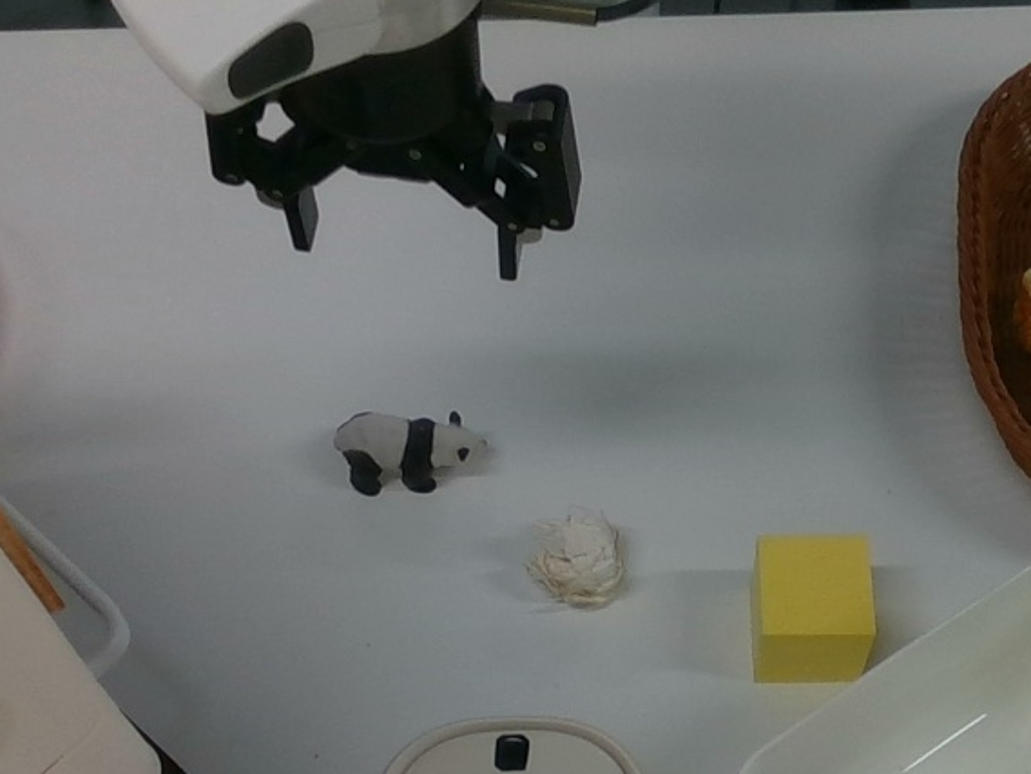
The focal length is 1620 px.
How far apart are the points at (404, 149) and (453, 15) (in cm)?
8.8
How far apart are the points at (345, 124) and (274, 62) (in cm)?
6.6
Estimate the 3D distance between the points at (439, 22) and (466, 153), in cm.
9.4
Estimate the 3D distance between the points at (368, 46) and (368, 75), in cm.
2.3
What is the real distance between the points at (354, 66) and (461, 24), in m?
0.04
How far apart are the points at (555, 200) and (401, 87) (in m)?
0.10
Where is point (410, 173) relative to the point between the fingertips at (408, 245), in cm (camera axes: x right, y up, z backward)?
1.2, 1.5, 6.6
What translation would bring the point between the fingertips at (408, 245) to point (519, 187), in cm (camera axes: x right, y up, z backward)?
5.4, 1.5, 4.3
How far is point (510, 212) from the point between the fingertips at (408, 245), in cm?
7.2
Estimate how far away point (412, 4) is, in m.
0.55
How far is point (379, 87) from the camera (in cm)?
58.6
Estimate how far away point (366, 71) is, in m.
0.58
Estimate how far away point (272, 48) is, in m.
0.53
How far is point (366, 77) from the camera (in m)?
0.58
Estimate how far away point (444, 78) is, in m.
0.60
